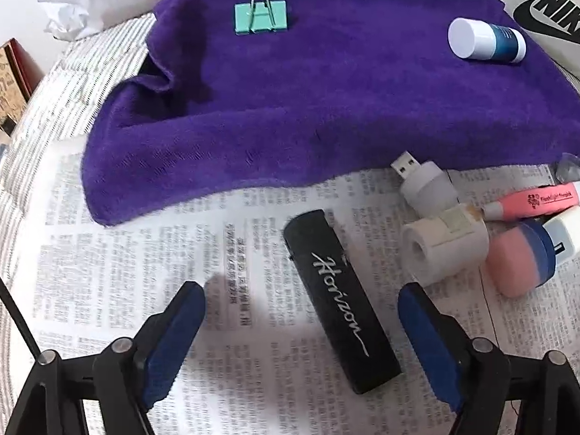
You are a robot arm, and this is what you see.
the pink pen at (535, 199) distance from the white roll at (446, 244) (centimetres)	8
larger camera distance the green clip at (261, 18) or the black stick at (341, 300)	green clip
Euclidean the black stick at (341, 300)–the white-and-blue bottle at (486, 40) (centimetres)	23
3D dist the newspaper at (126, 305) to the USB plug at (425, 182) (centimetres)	15
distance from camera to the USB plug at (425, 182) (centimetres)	12
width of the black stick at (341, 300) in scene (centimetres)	2
